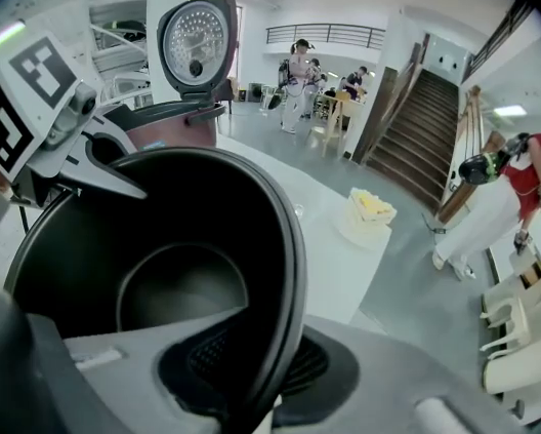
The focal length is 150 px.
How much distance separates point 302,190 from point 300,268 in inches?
13.94

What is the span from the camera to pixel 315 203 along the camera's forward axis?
379mm

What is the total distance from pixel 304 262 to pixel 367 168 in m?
2.356

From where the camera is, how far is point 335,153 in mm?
2130

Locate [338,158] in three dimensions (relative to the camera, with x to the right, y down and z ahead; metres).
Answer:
(0.948, -0.822, 2.010)

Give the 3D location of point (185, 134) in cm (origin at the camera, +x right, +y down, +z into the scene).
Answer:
(-15.8, -15.9, 25.3)

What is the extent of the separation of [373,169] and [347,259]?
2.237m

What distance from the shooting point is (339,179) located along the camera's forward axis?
1.612m

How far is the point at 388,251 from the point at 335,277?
42.73 inches

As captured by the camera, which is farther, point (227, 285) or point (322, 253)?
point (322, 253)

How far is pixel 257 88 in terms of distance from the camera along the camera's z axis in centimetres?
518.5

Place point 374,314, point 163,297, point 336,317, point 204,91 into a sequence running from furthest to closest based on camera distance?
point 374,314
point 204,91
point 336,317
point 163,297

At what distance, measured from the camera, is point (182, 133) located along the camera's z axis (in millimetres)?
246

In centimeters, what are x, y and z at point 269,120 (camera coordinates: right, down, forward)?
(0.4, -218.5, 321.5)

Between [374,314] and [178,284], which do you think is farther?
[374,314]

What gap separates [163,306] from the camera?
125 millimetres

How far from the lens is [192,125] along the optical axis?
0.254m

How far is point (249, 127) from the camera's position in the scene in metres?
2.721

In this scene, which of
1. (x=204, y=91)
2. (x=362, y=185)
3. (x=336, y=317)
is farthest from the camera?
(x=362, y=185)

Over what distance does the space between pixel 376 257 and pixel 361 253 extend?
0.037 m

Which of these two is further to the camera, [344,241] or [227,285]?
[344,241]

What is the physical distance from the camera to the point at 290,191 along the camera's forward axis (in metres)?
0.402

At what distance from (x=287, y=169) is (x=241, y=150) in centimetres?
20.1
